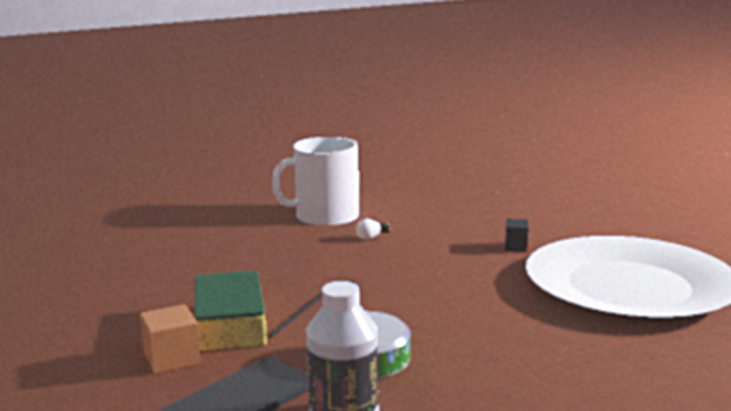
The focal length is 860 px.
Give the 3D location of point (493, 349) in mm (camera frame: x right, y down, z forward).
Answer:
(127, 144, 864)

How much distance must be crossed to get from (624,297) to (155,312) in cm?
51.2

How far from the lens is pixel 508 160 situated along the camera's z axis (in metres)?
1.52

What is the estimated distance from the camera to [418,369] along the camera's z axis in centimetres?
82.5

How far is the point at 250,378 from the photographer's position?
79.3cm

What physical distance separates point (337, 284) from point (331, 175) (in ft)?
1.61

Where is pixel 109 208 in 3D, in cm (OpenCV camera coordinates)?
(-39.3, 0.5, 129.5)

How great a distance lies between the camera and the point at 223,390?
77.3cm

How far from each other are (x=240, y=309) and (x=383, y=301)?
18.5cm

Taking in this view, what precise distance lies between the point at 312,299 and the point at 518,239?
0.954ft

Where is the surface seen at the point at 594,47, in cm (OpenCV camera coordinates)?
(68.5, -47.2, 267.2)

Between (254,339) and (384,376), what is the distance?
0.15 meters

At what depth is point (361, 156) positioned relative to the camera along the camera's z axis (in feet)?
5.10

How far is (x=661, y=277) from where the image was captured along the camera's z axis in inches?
40.20

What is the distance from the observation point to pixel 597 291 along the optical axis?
0.99m

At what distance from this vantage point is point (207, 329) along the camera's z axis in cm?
85.2

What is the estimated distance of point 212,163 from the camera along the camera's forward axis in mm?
1528
